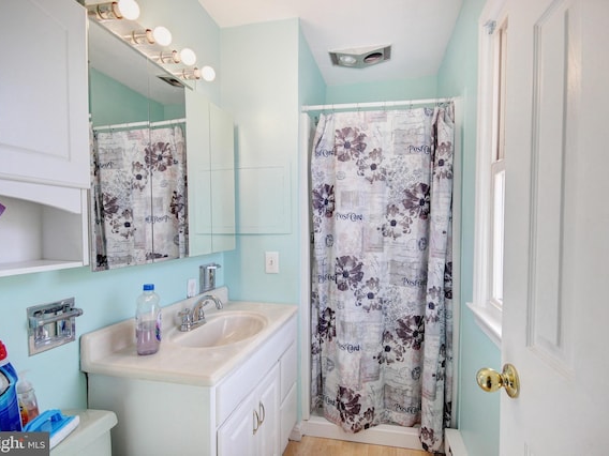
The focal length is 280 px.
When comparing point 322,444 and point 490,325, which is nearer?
point 490,325

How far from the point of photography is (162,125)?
134cm

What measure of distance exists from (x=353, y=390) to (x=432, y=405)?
1.53 ft

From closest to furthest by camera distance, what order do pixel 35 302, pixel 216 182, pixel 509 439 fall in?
pixel 509 439
pixel 35 302
pixel 216 182

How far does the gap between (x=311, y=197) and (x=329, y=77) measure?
1252 millimetres

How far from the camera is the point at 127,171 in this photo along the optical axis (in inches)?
46.1

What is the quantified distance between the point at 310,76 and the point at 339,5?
49 cm

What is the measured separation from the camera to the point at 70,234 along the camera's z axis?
86cm

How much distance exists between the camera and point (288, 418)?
1578mm

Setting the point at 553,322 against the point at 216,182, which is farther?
the point at 216,182

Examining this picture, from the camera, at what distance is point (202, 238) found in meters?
1.55

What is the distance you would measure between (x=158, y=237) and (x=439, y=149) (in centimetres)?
157

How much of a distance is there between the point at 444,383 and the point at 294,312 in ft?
3.33

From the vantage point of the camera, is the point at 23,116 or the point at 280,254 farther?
the point at 280,254

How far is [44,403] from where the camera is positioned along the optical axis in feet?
3.03

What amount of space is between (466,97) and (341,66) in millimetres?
1133

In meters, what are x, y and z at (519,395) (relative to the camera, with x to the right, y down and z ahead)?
(0.45, 0.35, 0.56)

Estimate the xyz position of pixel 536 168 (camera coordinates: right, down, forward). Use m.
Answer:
(0.45, -0.12, 0.51)

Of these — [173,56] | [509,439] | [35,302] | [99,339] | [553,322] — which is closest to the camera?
[553,322]

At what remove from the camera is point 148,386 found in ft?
3.24

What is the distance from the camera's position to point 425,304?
67.0 inches

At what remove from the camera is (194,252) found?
150 centimetres

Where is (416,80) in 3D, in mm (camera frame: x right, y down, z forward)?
(984, -1286, 2374)
